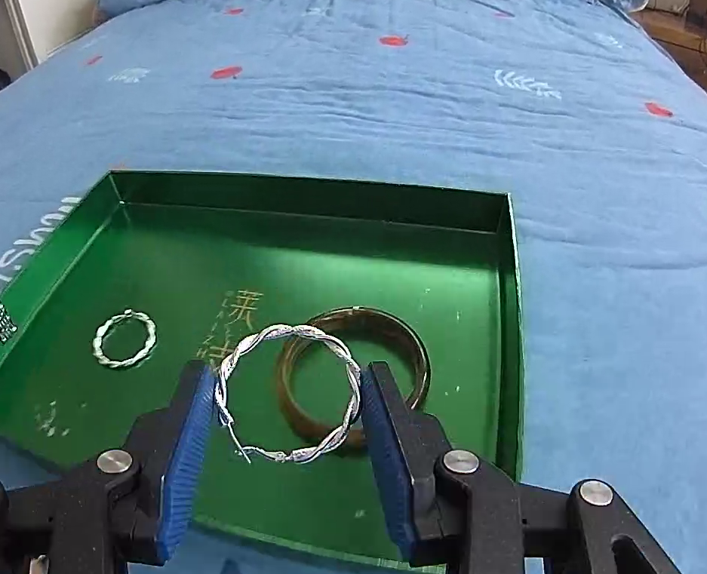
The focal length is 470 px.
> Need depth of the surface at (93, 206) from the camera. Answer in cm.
around 30.7 cm
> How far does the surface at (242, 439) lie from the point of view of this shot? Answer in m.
around 0.207 m
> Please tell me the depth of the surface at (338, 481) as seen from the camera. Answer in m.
around 0.192 m
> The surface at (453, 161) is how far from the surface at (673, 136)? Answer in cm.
around 28.7 cm
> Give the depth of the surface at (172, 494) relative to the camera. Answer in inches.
around 2.9 in
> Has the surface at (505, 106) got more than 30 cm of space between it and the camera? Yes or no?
yes
